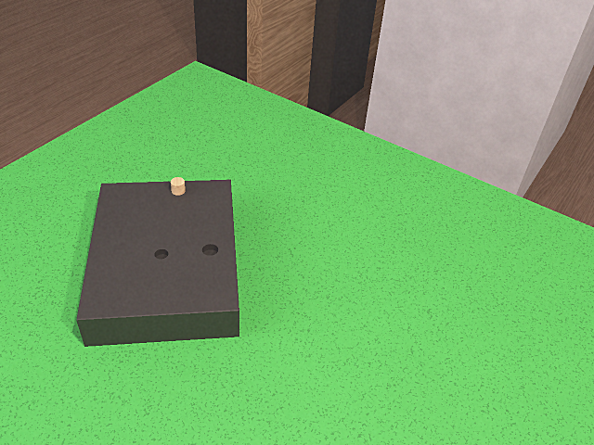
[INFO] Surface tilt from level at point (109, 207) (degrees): 0°
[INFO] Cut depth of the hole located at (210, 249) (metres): 0.005 metres
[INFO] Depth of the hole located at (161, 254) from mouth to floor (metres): 0.005 metres
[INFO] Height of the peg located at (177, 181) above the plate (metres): 0.009 metres
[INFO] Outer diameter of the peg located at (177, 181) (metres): 0.010 metres
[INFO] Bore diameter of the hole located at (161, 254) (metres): 0.009 metres
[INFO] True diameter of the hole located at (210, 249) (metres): 0.011 metres
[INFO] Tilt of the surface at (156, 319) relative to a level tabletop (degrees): 88°
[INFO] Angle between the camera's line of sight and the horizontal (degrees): 43°
